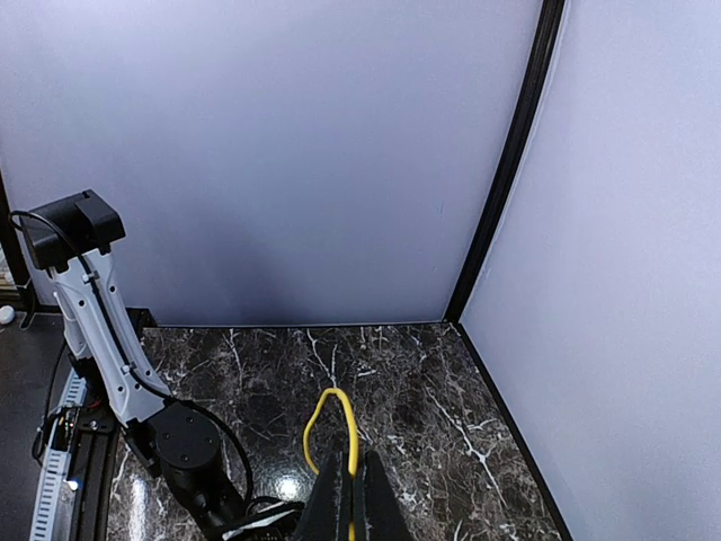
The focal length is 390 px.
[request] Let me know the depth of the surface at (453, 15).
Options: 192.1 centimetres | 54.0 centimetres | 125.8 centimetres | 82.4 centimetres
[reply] 54.0 centimetres
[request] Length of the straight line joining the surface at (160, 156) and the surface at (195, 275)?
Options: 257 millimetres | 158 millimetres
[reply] 257 millimetres
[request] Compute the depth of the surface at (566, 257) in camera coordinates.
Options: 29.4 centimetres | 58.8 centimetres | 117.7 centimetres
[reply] 58.8 centimetres
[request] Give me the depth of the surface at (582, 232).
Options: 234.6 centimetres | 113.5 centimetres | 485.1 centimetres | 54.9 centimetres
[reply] 54.9 centimetres
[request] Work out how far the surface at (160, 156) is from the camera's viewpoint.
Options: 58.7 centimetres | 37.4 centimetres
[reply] 58.7 centimetres
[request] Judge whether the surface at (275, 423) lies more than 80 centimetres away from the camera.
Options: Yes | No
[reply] No
